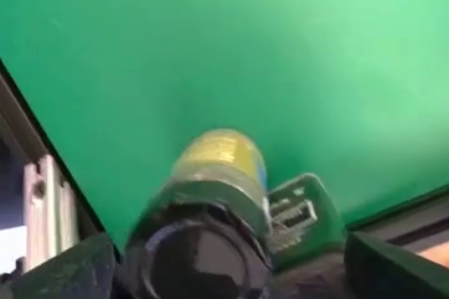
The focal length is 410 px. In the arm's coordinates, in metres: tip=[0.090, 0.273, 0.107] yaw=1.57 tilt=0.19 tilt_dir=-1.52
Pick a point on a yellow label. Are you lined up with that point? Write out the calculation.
Yellow label: at (227, 151)
Going straight down, the gripper lands at: (241, 230)
Gap right in the picture ~ -0.011 m
Gap up in the picture ~ 0.007 m
Picture right, in the arm's axes = (cos(yaw), sin(yaw)) = (cos(1.57), sin(1.57)) = (0.001, 1.000)
Picture up, in the arm's axes = (-sin(yaw), cos(yaw)) = (-1.000, 0.001)
Move = gap right * picture right + gap up * picture up = -0.011 * (0.001, 1.000) + 0.007 * (-1.000, 0.001) = (-0.007, -0.011) m
New position = tip + move = (0.090, 0.273) + (-0.007, -0.011) = (0.083, 0.262) m
Distance to move = sqrt((-0.007)**2 + (-0.011)**2) = 0.013 m
Lined up (within 0.02 m)? 0.013 < 0.02, so yes
